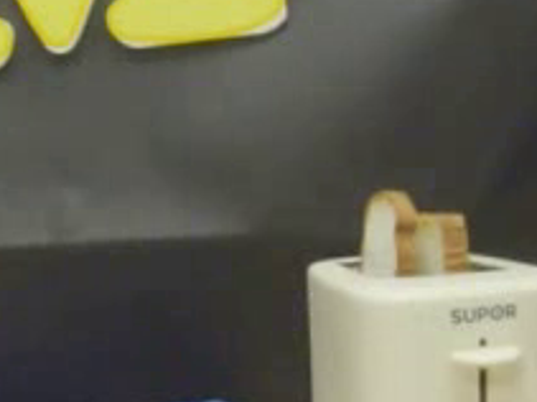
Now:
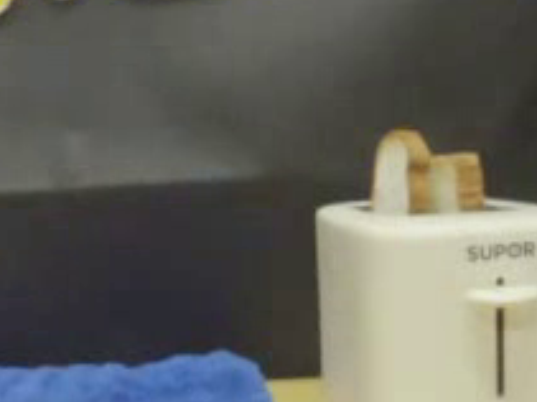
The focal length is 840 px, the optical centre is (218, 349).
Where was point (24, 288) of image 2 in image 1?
[23, 337]
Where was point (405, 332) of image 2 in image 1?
[391, 389]
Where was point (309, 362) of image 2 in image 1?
out of view
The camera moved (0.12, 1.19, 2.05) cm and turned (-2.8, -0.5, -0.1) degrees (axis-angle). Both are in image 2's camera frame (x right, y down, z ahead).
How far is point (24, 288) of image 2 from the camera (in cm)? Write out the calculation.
Match in image 1: (23, 337)
Lens distortion: too large to triangulate
Estimated depth ≈ 74.9 cm
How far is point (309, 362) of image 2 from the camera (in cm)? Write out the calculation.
Match in image 1: out of view, so can't triangulate
Estimated depth ≈ 71.6 cm
